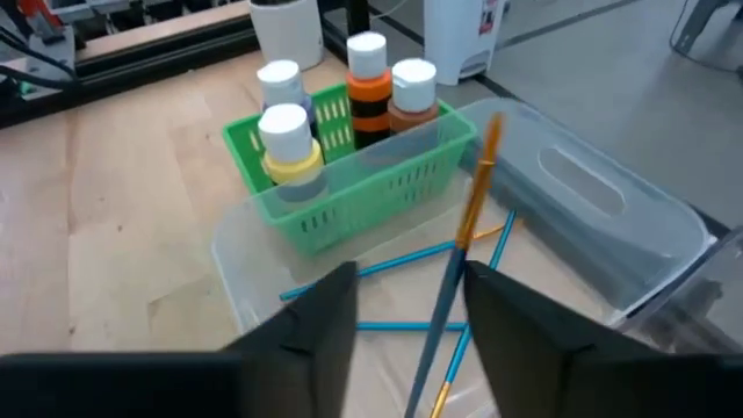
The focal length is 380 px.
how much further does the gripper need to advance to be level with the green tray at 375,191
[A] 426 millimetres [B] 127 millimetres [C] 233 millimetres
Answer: [B]
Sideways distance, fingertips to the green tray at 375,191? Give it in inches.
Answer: 0.4 inches left
